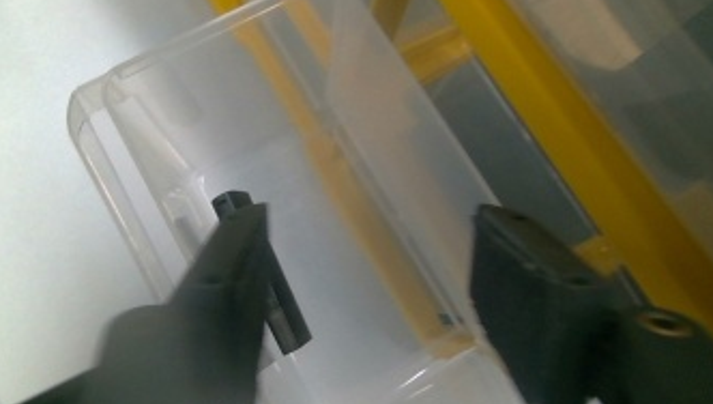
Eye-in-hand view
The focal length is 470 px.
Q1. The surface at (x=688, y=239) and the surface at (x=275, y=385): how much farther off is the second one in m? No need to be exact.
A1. 0.18 m

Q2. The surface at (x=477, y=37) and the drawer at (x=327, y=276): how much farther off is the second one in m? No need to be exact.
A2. 0.19 m

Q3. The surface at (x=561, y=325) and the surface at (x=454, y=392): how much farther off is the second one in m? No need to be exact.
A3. 0.22 m

